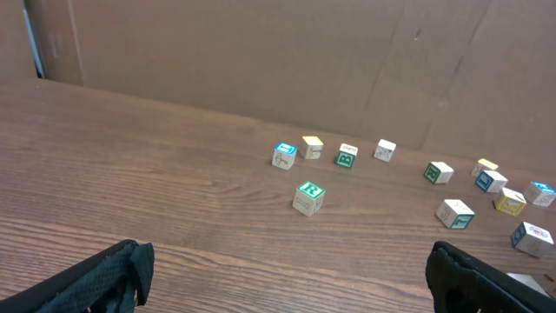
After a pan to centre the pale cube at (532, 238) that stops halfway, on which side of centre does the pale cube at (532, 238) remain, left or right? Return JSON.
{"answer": "right"}
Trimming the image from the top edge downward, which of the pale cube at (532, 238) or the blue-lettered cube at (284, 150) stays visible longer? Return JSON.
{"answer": "the pale cube"}
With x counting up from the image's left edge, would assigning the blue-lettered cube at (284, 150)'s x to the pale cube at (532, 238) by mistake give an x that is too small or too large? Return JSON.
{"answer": "too small"}
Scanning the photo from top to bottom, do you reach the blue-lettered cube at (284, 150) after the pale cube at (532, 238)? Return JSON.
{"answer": "no"}
